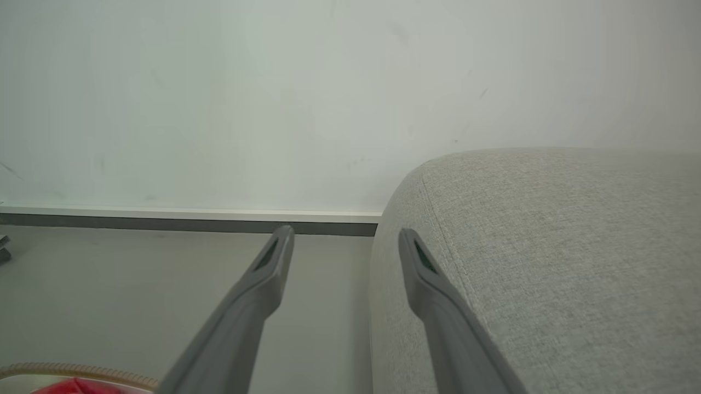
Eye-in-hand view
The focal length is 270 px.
- Need the closer of the spot at pixel column 610, row 143 and the spot at pixel column 538, row 178 to the camera.
= spot at pixel column 538, row 178
- How far away from the viewer does the spot at pixel column 348, row 278 sit in centimeters? Leave out the unit.
= 57.1
- Please compare the spot at pixel column 169, row 17 and the spot at pixel column 90, row 151 and say which is nearer to the camera.
= spot at pixel column 169, row 17
